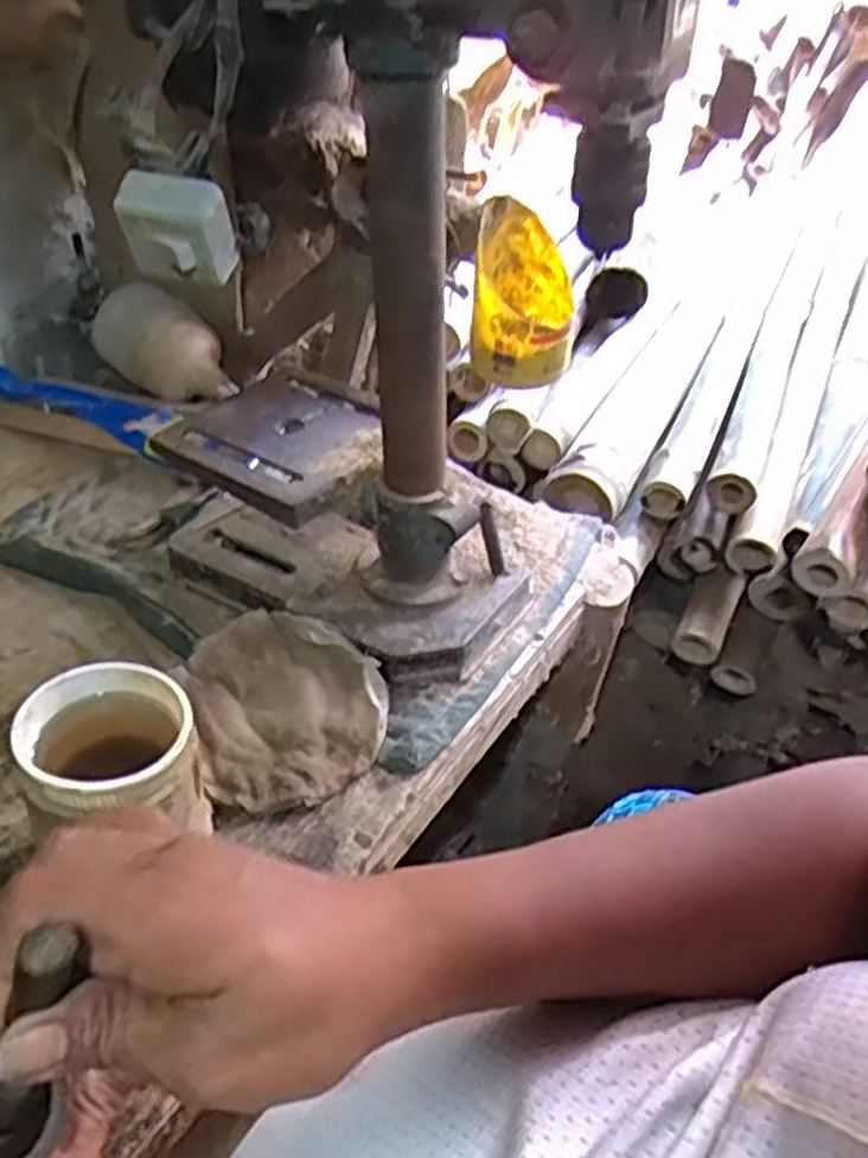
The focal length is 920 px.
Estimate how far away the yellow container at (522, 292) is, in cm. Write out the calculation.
Endpoints: (518, 199), (505, 388)
Real size ≈ 17.1 cm
Apparent size = √((518 - 505)² + (388 - 199)²) = 189 px
Depth = focal length · real size / apparent size = 920 · 17.1 / 189 = 83.2 cm
